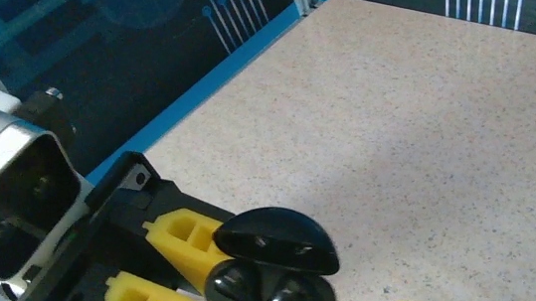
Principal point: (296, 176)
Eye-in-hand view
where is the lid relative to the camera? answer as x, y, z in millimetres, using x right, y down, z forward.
(-7, 22, 134)
